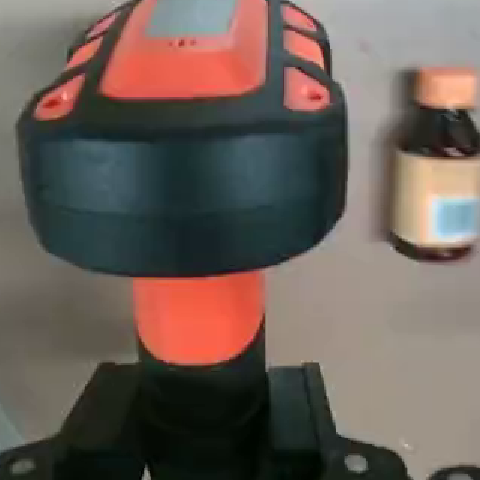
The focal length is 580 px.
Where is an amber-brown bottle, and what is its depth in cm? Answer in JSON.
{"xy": [438, 156], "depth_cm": 29.0}
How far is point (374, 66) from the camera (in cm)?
30.9
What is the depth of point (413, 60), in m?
0.308
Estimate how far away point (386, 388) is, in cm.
39.1
